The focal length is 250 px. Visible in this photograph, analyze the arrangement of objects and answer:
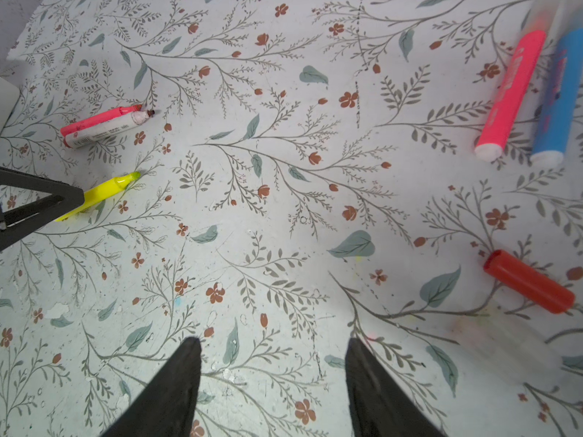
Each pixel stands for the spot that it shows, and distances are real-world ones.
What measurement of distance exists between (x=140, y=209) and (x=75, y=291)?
4.13 inches

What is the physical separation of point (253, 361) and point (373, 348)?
0.292 ft

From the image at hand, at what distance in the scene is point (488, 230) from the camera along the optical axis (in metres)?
0.179

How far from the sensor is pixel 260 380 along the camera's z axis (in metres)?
0.185

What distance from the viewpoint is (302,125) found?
9.03 inches

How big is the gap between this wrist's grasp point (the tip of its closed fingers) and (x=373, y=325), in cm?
10.9

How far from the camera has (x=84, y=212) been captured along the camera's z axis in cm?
26.5

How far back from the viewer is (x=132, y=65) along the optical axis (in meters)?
0.308

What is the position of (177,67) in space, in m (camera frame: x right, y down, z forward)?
(-0.141, -0.175, 0.287)

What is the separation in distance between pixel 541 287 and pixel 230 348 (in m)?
0.206

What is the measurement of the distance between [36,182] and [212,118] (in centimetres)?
16.7

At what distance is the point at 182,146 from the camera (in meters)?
0.256

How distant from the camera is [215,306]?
206mm

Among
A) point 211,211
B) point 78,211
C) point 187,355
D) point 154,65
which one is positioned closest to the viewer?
point 187,355

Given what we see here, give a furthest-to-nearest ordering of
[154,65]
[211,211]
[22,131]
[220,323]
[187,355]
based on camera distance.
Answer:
[22,131]
[154,65]
[211,211]
[220,323]
[187,355]

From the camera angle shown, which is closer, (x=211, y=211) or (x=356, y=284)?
(x=356, y=284)

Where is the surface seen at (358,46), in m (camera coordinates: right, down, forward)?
(0.064, -0.156, 0.237)

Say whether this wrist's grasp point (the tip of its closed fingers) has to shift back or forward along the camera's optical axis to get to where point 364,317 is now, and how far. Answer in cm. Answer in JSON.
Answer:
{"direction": "forward", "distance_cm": 8.6}

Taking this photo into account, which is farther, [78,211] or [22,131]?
[22,131]

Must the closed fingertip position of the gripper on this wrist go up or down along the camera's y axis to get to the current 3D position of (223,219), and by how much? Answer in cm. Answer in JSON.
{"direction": "up", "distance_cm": 4.8}

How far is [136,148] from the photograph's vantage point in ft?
0.885

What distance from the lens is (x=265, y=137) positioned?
23.5 centimetres

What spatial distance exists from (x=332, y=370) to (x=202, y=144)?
225 mm

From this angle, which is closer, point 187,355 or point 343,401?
point 187,355

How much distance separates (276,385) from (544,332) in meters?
0.172

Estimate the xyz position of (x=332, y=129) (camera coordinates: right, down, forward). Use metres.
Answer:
(0.036, -0.076, 0.222)

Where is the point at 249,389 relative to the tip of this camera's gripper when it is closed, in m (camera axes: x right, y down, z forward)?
(-0.024, 0.073, 0.090)
